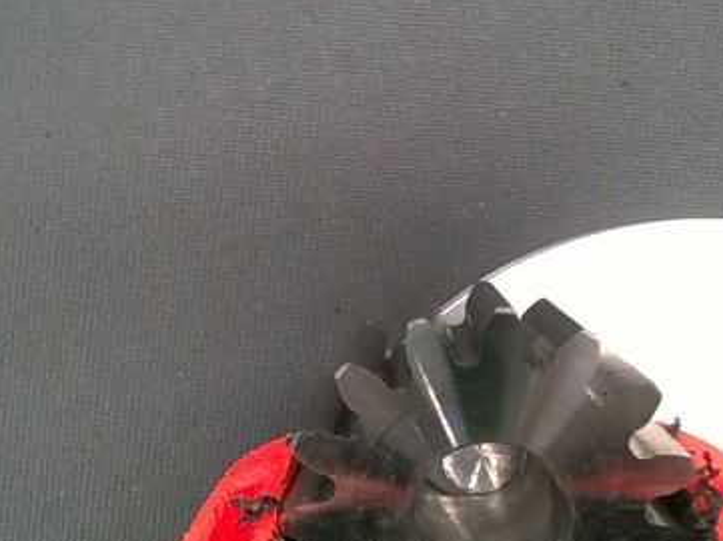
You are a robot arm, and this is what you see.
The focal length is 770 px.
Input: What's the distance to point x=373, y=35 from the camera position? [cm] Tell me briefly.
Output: 13.2 centimetres or so.
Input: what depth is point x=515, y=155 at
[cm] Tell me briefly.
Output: About 13.1 centimetres.
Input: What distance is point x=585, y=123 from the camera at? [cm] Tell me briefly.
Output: 13.0 centimetres or so.
